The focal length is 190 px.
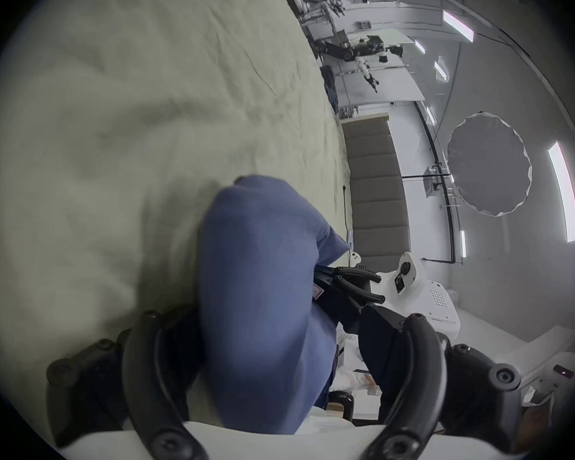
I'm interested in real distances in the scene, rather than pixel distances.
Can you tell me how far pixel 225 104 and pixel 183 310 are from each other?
13.3cm

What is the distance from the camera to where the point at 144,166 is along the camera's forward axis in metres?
0.063

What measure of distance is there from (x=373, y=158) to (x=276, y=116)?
110.7 cm

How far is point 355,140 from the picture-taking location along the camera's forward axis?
114.9cm

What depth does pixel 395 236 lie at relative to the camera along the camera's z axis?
983 mm

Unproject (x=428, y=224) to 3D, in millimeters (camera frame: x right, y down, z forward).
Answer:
(5092, -175, 5520)

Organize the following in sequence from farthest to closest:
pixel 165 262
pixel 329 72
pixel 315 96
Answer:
pixel 329 72, pixel 315 96, pixel 165 262

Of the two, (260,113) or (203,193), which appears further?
(260,113)

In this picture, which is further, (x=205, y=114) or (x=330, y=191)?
(x=330, y=191)

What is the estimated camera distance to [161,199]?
0.073m

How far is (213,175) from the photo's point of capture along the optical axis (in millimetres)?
104

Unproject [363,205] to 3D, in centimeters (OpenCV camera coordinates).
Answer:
(46.5, -14.5, 107.9)

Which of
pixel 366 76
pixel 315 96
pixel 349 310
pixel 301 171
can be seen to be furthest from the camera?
pixel 366 76

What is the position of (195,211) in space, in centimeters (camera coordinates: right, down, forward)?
(-4.9, -1.0, 9.2)

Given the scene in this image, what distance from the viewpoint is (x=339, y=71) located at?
2627 millimetres

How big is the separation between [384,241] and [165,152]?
1.130 m

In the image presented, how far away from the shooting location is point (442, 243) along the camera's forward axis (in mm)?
5155

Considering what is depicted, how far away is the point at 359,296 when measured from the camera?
182 mm

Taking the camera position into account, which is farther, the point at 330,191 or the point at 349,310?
the point at 330,191

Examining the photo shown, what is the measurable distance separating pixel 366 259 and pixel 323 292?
3.112ft

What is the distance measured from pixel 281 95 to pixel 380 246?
3.329ft

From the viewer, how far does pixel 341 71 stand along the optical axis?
260.6 cm

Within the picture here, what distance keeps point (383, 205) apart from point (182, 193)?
114.1 centimetres
